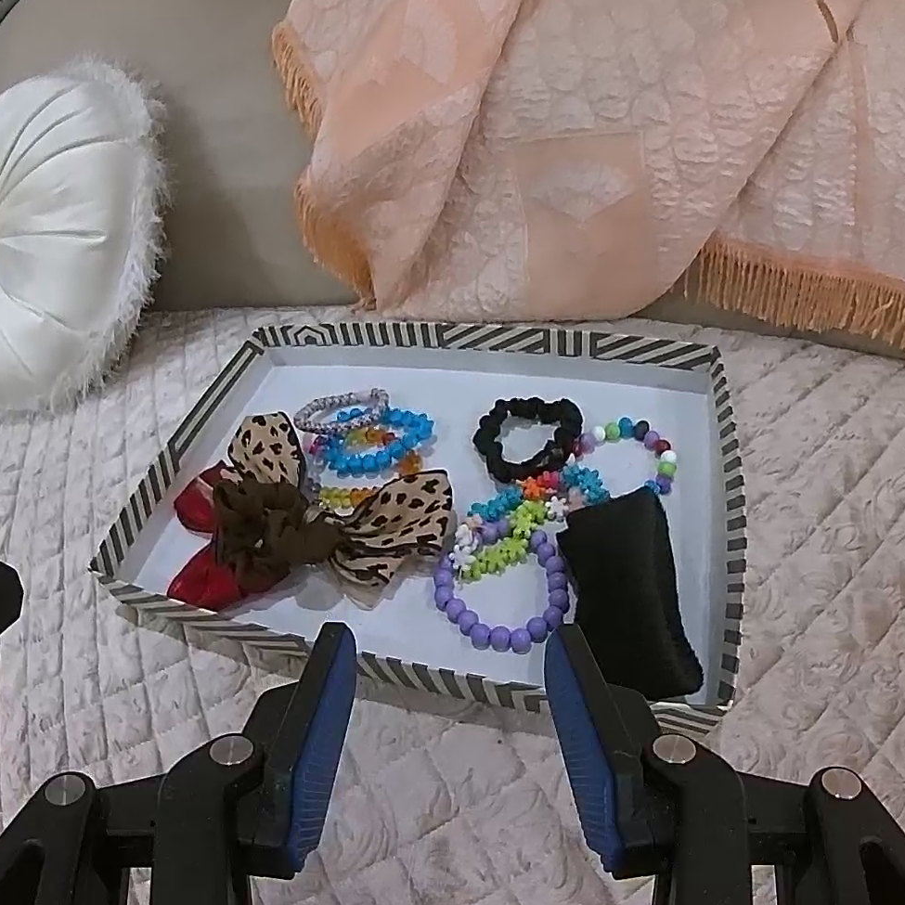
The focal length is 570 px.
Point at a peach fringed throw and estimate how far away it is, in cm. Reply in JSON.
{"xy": [820, 77], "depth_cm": 22.8}
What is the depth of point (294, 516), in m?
0.28
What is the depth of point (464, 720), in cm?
23.5
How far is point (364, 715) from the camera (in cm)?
24.3
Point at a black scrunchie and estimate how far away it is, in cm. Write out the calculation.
Position in the image: (562, 412)
Opposite edges: (473, 443), (579, 436)
Span in pixels = sqrt((579 - 473)^2 + (443 - 436)^2) = 106 px
Actual span ≈ 6.1 cm
Distance = focal length * actual span / span in pixels = 570 * 6.1 / 106 = 32.8 cm
